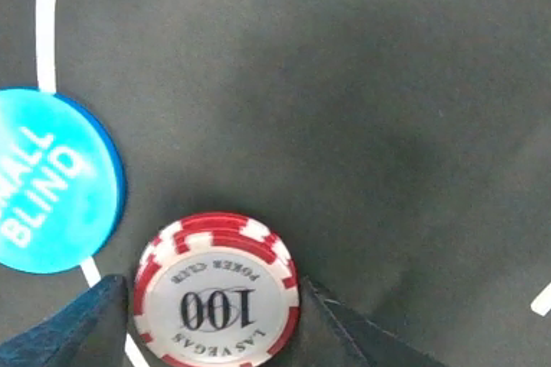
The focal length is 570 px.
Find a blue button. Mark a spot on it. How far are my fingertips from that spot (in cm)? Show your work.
Where the fingertips would meet: pixel (211, 288), depth ≈ 14.9 cm
Blue button: pixel (32, 171), depth ≈ 14.7 cm
Ahead = object depth - fingertip depth = 14.7 - 14.9 = -0.2 cm
Right of the fingertips ≈ -4.7 cm
Down from the fingertips ≈ -3.0 cm
Distance = √(ahead² + right² + down²) = √((-0.2)² + (-4.7)² + (-3.0)²) = 5.6 cm
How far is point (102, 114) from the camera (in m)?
0.145
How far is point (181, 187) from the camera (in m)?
0.147
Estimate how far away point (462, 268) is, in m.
0.141
